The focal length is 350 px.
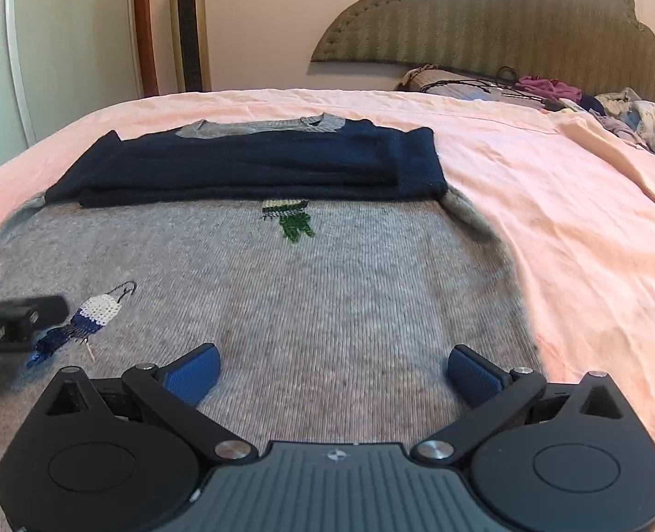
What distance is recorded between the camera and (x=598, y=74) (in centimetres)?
102.5

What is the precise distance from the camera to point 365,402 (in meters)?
0.126

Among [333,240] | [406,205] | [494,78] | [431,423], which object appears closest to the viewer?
[431,423]

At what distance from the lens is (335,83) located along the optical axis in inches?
50.13

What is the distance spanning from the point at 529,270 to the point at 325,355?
0.440ft

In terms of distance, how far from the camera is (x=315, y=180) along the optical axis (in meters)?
0.255

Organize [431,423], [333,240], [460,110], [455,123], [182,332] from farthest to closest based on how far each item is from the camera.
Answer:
1. [460,110]
2. [455,123]
3. [333,240]
4. [182,332]
5. [431,423]

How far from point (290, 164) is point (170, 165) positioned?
4.37 inches

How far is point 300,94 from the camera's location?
1.827ft

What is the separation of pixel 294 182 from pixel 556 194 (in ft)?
0.777

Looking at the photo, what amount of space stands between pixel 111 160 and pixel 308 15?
1191 mm

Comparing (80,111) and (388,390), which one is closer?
(388,390)

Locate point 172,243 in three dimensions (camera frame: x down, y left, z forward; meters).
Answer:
(-0.015, 0.101, 0.209)

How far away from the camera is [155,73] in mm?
1253

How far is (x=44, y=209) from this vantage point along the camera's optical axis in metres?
0.253

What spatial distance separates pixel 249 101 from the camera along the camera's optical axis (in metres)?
0.532

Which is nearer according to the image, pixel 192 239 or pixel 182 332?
pixel 182 332

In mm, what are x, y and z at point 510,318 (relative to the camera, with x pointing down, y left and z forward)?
(26, -92, 155)

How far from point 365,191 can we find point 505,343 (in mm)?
151

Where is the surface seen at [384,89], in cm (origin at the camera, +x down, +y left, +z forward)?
(-72.5, -23.0, 127.5)

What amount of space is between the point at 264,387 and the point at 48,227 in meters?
0.254

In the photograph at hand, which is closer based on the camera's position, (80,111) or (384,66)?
(80,111)

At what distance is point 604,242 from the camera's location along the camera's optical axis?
20.5cm
